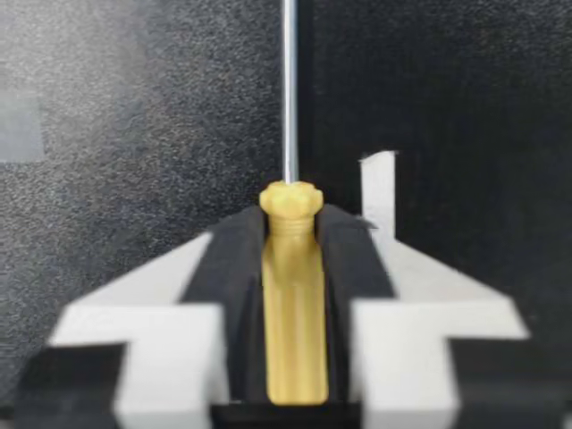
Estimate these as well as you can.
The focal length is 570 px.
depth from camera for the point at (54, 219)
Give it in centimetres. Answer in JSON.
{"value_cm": 17.3}
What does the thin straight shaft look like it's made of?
It looks like shiny metal, probably steel.
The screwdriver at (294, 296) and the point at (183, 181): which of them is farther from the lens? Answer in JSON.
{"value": "point at (183, 181)"}
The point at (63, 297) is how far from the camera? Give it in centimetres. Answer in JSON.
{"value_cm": 17.8}
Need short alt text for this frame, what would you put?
A yellow-handled screwdriver between black and white gripper fingers over a dark textured surface.
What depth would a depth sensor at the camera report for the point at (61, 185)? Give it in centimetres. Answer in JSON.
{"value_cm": 17.0}
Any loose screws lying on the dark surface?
No, there are no loose screws in view.
